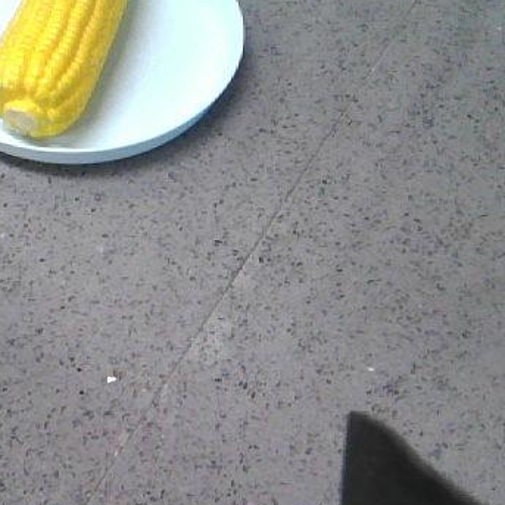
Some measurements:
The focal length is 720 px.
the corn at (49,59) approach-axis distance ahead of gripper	26.2 cm
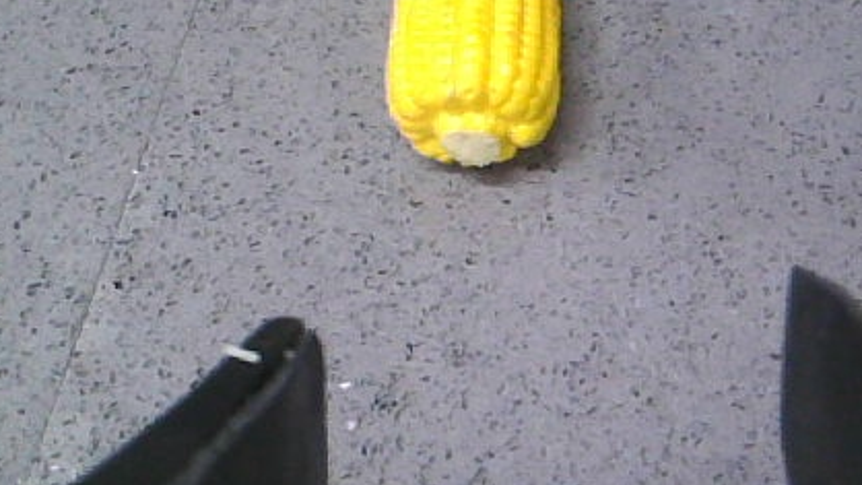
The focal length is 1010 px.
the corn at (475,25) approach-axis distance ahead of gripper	17.6 cm
